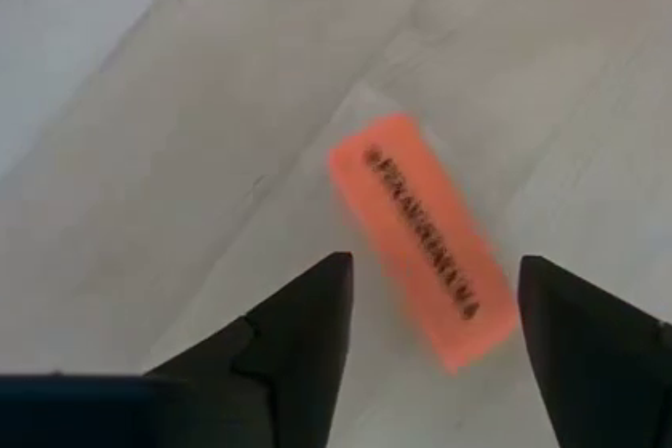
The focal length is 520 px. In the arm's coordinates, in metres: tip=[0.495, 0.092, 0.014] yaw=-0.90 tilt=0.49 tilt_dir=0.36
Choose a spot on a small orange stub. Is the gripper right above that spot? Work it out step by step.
Small orange stub: at (420, 239)
Where the gripper would land: (428, 275)
Gap right in the picture ≈ -0.001 m
Gap up in the picture ≈ 0.008 m
Picture right, in the arm's axes = (cos(yaw), sin(yaw)) = (cos(-0.90), sin(-0.90)) = (0.622, -0.783)
Picture up, in the arm's axes = (-sin(yaw), cos(yaw)) = (0.783, 0.622)
Move = gap right · picture right + gap up · picture up = -0.001 · (0.622, -0.783) + 0.008 · (0.783, 0.622) = (0.006, 0.006) m
Goal = tip + move = (0.495, 0.092) + (0.006, 0.006) = (0.501, 0.098) m
Distance to move = √(0.006² + 0.006²) = 0.008 m
Lined up (within 0.02 m)? 0.008 < 0.02, so yes
